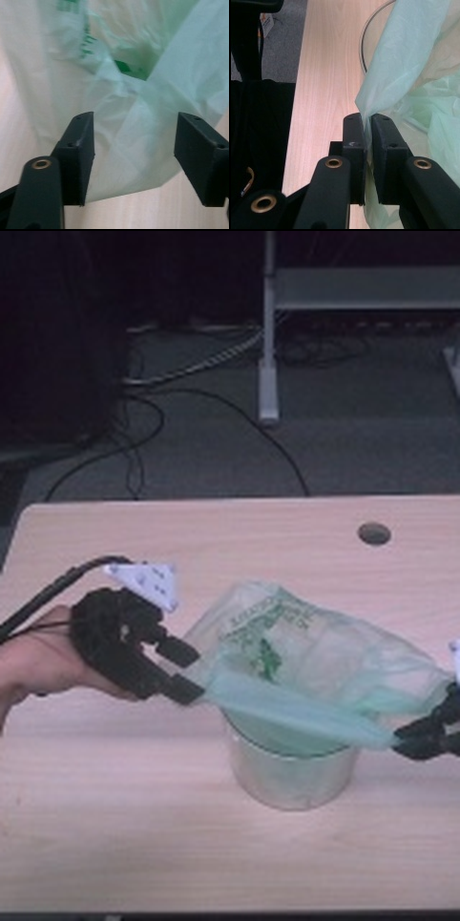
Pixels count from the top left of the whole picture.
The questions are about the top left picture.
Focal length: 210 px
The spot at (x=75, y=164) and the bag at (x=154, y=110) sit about 3 inches from each other.
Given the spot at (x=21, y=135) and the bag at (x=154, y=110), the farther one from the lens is the spot at (x=21, y=135).
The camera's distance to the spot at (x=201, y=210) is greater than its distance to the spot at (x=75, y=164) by 7 inches.
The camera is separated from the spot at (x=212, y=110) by 5 inches.
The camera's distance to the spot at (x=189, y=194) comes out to 10 inches.
